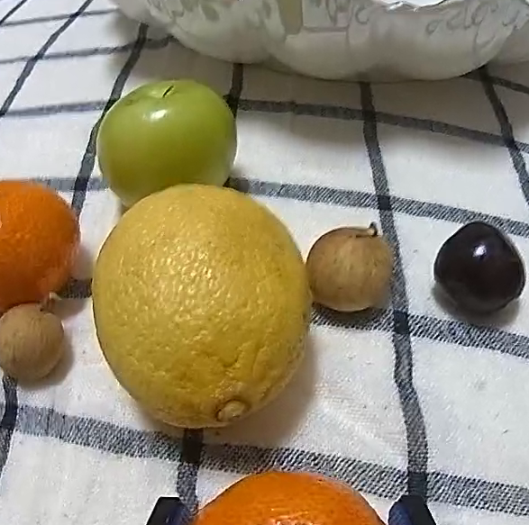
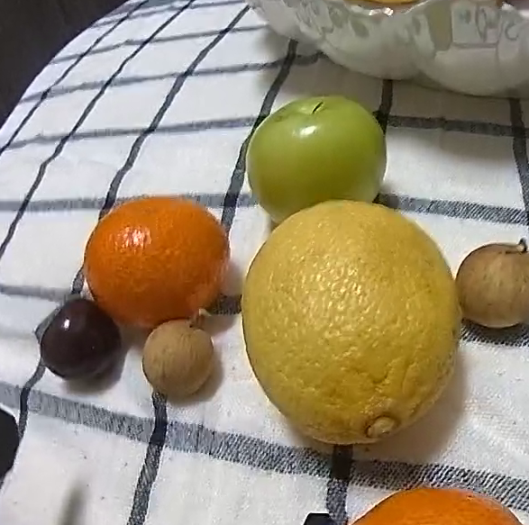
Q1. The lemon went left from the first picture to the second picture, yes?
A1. no

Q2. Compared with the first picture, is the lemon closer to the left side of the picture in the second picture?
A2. no

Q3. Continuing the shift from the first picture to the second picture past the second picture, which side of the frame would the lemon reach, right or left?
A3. right

